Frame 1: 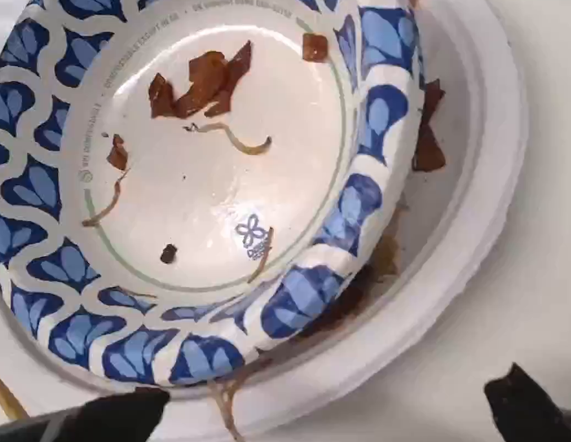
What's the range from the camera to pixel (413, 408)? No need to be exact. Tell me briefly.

Close to 17 cm.

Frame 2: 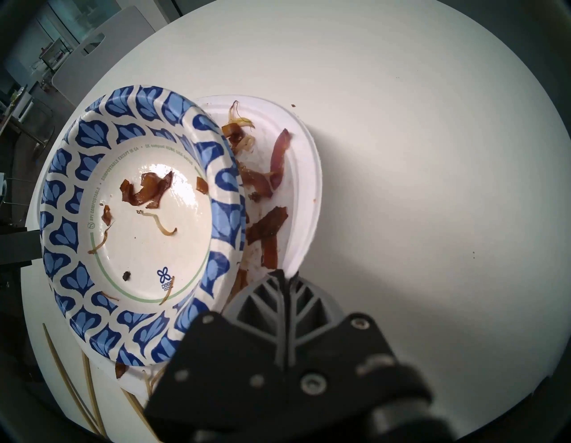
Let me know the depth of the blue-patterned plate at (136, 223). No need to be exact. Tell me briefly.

Depth: 17 cm.

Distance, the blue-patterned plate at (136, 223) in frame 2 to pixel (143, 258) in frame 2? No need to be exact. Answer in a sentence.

The distance is about 3 cm.

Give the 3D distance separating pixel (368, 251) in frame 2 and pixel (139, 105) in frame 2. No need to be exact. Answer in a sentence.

That's roughly 19 cm.

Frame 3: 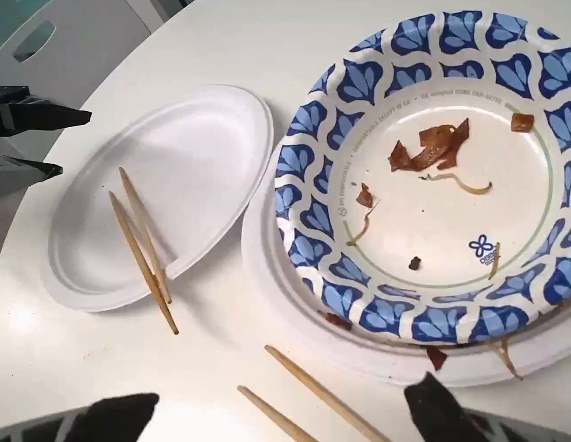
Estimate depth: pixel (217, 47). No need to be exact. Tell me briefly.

Maybe 55 cm.

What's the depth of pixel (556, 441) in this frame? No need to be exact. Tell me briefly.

7 cm from the camera.

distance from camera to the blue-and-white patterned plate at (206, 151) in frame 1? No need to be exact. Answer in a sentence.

Its depth is about 22 cm.

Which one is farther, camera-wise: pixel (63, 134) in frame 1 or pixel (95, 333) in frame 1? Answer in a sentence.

That's pixel (63, 134) in frame 1.

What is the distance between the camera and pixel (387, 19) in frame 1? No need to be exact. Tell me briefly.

Close to 15 cm.

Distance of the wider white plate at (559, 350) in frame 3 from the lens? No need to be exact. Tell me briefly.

Estimated at 18 cm.

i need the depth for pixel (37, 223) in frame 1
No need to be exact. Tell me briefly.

Maybe 22 cm.

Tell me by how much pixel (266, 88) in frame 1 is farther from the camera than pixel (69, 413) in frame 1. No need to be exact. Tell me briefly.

Roughly 13 cm farther from the camera.

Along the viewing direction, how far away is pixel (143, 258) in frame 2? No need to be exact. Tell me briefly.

About 16 cm from the camera.

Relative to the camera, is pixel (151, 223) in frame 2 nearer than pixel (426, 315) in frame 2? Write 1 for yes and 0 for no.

0

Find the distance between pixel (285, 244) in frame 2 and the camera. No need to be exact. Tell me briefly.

Looks like 13 cm.

